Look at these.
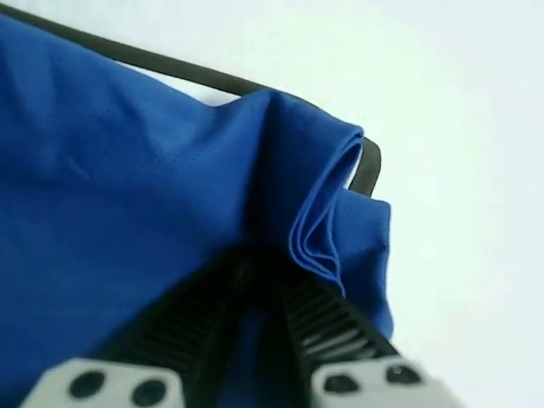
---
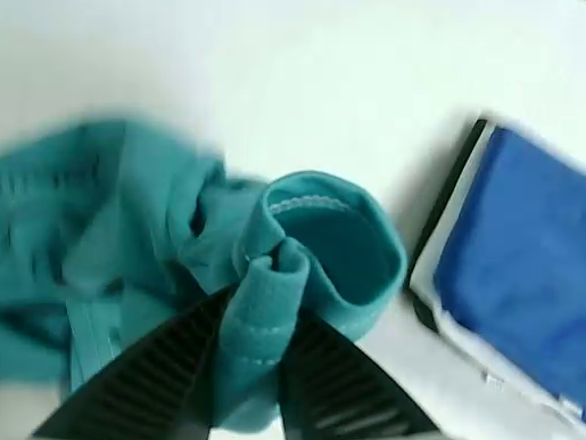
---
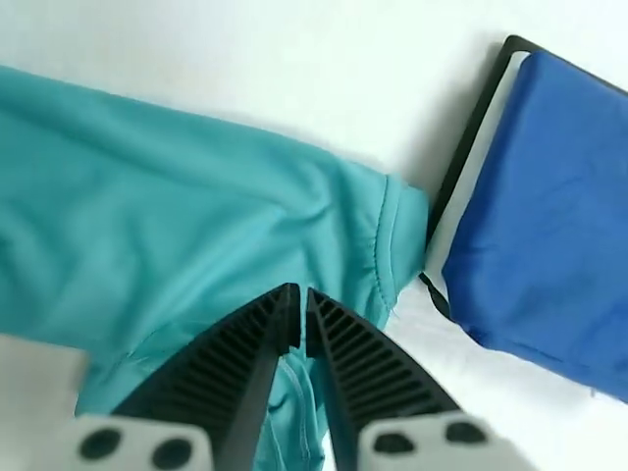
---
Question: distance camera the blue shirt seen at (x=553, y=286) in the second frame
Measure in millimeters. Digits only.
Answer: 286

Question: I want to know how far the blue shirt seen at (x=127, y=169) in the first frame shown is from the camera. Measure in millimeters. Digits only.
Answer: 120

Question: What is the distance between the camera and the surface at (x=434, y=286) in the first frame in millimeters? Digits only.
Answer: 188

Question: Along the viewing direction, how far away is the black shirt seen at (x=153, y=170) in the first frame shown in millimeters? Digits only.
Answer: 121

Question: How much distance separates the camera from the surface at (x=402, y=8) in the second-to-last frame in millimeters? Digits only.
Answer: 361

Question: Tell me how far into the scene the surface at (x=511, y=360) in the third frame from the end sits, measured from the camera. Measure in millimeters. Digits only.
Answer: 205

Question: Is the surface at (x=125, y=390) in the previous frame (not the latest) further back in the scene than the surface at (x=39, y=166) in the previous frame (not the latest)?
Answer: No

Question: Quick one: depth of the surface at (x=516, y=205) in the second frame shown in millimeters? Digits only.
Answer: 297

